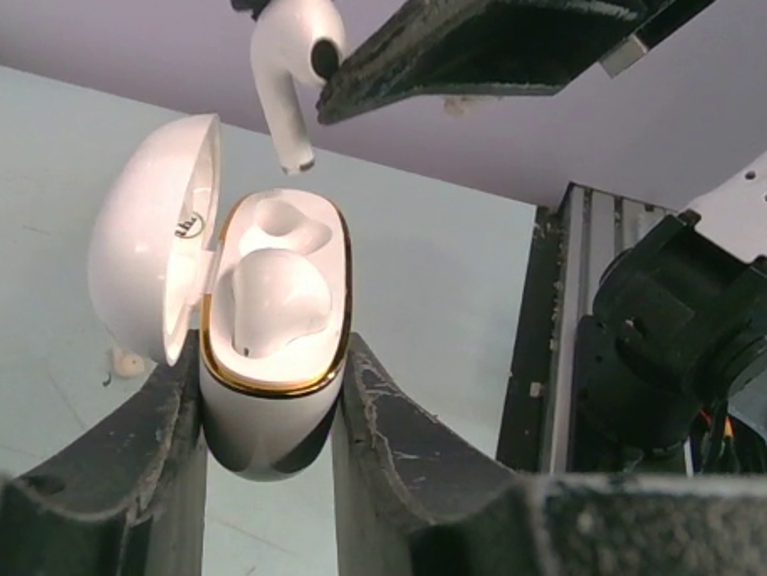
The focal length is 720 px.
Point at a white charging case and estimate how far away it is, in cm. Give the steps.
Position in the image: (277, 425)
Opposite edges: (127, 161), (334, 400)
Span in pixels = √((334 - 127)² + (400 - 161)²) = 316 px
True span ≈ 4.7 cm
Distance = focal length × true span / span in pixels = 720 × 4.7 / 316 = 10.7 cm
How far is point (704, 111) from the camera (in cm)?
64.8
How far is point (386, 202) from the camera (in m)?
0.674
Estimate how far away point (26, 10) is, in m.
0.822
